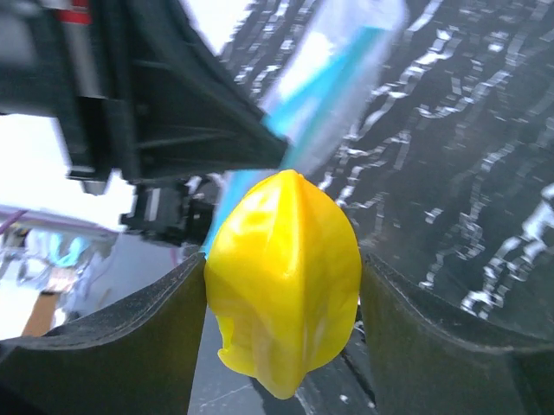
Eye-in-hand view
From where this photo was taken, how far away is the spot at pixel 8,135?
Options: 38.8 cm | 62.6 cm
38.8 cm
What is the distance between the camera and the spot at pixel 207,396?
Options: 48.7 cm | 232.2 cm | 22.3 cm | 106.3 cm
48.7 cm
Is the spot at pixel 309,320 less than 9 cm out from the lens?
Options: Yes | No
No
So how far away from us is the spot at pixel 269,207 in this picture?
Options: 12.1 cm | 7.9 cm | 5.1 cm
12.1 cm
